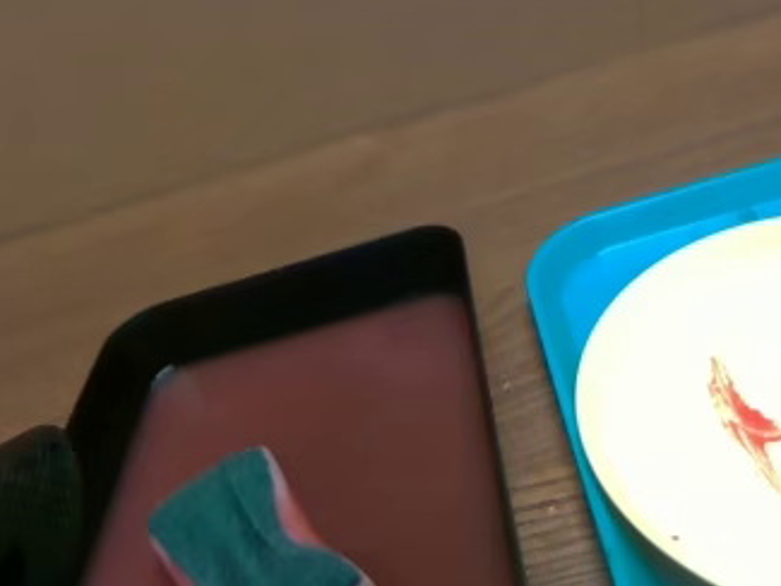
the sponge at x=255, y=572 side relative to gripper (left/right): left
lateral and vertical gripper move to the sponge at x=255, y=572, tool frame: left by 7cm; down by 16cm
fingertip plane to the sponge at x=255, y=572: 11cm
